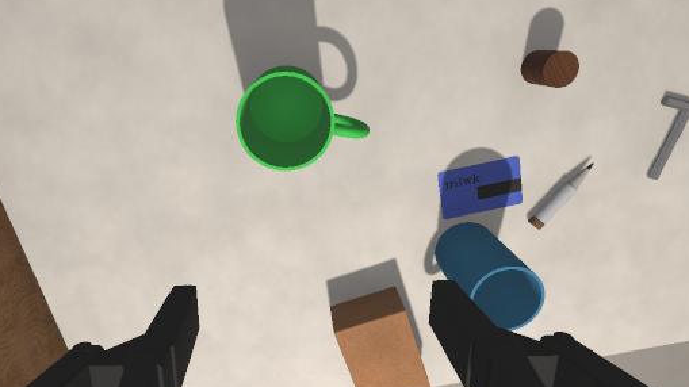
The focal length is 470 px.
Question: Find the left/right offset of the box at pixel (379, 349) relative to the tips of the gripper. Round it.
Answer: right: 9 cm

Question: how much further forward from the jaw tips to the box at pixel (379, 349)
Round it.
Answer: 29 cm

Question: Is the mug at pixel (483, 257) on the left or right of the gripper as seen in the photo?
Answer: right

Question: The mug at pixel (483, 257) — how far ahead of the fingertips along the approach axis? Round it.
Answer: 26 cm

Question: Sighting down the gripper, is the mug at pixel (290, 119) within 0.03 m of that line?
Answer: yes

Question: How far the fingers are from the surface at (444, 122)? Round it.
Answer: 37 cm

